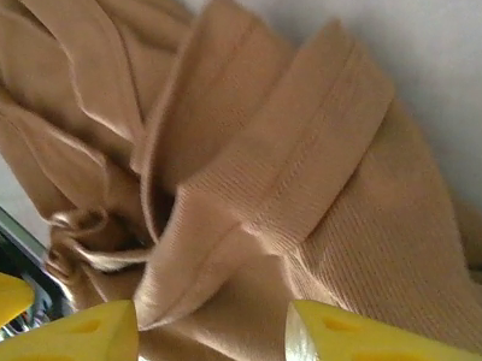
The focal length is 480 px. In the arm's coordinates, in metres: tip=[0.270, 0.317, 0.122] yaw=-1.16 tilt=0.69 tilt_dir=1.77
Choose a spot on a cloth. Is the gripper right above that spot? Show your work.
Cloth: pixel (281, 159)
Spot straight below the gripper: (338, 215)
Offset right in the picture ≈ -0.018 m
Offset up in the picture ≈ 0.013 m
Picture right, in the arm's axes = (cos(yaw), sin(yaw)) = (cos(-1.16), sin(-1.16)) = (0.399, -0.917)
Picture up, in the arm's axes = (-sin(yaw), cos(yaw)) = (0.917, 0.399)
Move = offset right * picture right + offset up * picture up = -0.018 * (0.399, -0.917) + 0.013 * (0.917, 0.399) = (0.005, 0.022) m
New position = tip + move = (0.270, 0.317) + (0.005, 0.022) = (0.275, 0.339) m
Distance to move = sqrt(0.005^2 + 0.022^2) = 0.023 m
Lined up (within 0.02 m)? 0.023 >= 0.02, so no
